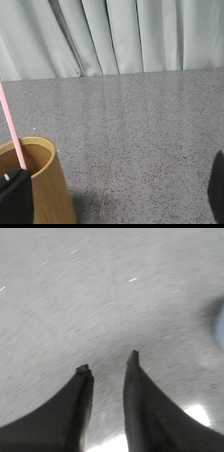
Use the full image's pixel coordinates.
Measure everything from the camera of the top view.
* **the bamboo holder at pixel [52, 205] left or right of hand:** left
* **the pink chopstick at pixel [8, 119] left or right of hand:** left
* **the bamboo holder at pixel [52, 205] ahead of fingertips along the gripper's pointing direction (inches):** 5.8
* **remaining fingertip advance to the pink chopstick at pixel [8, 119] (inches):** 6.8
